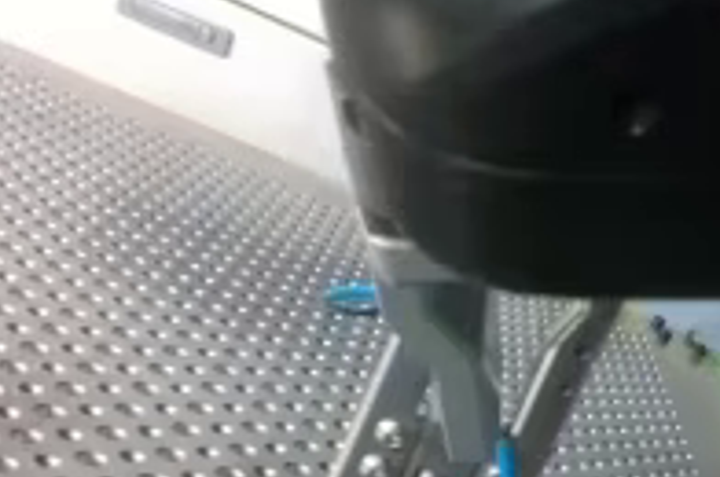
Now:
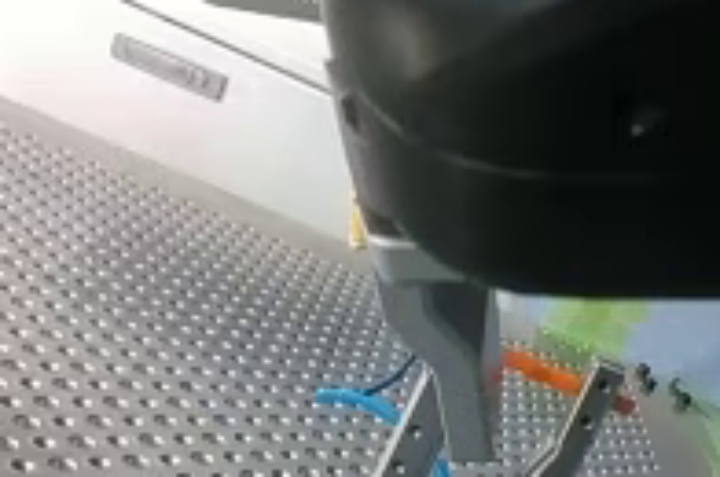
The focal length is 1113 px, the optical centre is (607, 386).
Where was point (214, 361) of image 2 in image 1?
[225, 298]
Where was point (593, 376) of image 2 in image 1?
moved
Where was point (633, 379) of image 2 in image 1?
[648, 331]
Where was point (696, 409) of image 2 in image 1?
[712, 361]
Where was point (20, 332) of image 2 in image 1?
[27, 262]
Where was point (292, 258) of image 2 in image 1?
[301, 203]
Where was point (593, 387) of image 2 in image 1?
moved
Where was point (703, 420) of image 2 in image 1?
out of view
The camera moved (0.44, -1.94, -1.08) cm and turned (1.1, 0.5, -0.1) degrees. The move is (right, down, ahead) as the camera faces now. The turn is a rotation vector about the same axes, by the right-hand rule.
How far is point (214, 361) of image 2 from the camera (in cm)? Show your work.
Match in image 1: (225, 298)
Lens distortion: small
Without the rotation = (225, 298) rotated by (-1.1, -0.5, 0.1) degrees = (215, 319)
Shift in y = 319 - 361 = -42 px
Pixels from centre = 319 - 386 = -67 px
Depth = (focal length * move down - pixels from centre * move ahead) / shift = (1113 * (-1.94) - (-67) * (-1.08)) / (-42) = (-2159.22 - 72.36) / (-42) = -2231.58 / (-42) = 53.1 cm
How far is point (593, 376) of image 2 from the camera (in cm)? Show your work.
Match in image 1: it moved, so can't triangulate
Depth by eye ~ 18.5 cm
